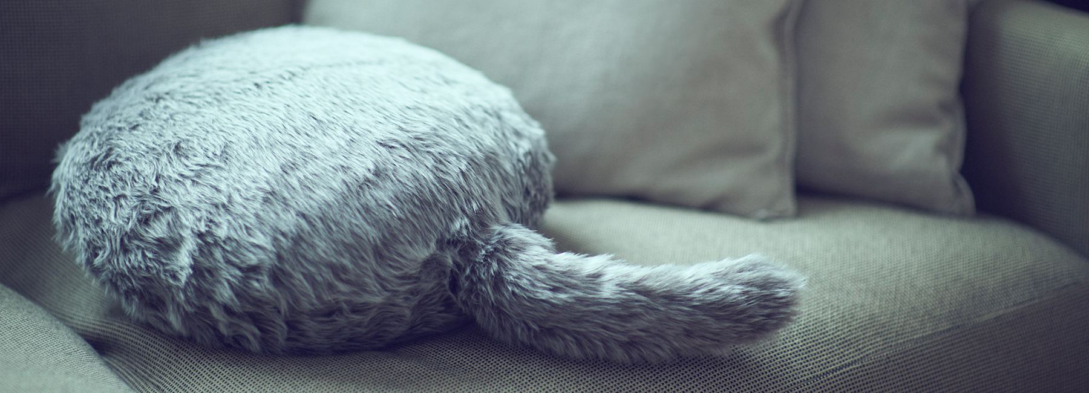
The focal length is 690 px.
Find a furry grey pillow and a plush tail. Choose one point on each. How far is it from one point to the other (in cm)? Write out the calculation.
Furry grey pillow: pixel (362, 211), depth: about 44.2 cm
Plush tail: pixel (619, 300), depth: about 44.4 cm
Difference in the image plane: about 17.4 cm
Depth difference = 44.4 - 44.2 = 0.2 cm
Straight-line distance = sqrt(difference in the image plane^2 + depth difference^2) = sqrt(17.4^2 + 0.2^2) = 17.4 cm
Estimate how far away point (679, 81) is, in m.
0.653
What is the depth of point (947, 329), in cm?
54.9
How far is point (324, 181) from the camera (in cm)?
44.6
